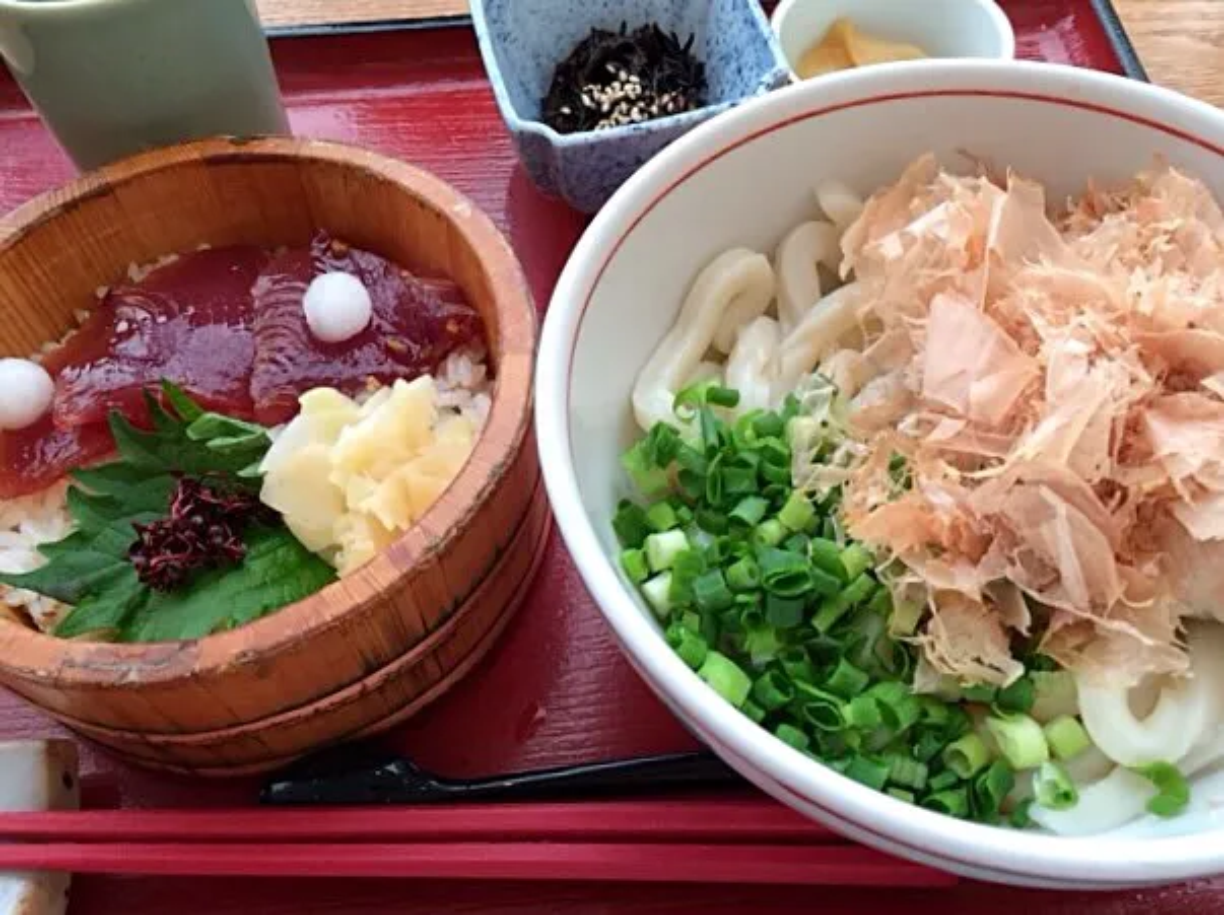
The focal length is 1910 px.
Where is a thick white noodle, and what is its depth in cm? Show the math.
Pixel: (701, 327)
Edges: (634, 416), (758, 254)
Size in the image = sqrt((758 - 634)^2 + (416 - 254)^2) = 204 px
Real size: about 5.2 cm
Distance from the camera = focal length * real size / size in the image = 1910 * 5.2 / 204 = 48.7 cm
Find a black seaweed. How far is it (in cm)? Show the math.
Pixel: (624, 80)
Edges: (545, 100), (701, 61)
Size in the image = sqrt((701 - 545)^2 + (100 - 61)^2) = 161 px
Real size: about 5.1 cm
Distance from the camera = focal length * real size / size in the image = 1910 * 5.1 / 161 = 60.5 cm
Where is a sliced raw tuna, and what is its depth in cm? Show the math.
Pixel: (362, 356)
Edges: (256, 343), (473, 309)
Size in the image = sqrt((473 - 256)^2 + (343 - 309)^2) = 220 px
Real size: about 6.1 cm
Distance from the camera = focal length * real size / size in the image = 1910 * 6.1 / 220 = 53.0 cm
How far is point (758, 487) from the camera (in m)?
0.454
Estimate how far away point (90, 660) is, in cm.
44.4
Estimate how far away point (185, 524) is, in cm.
48.1
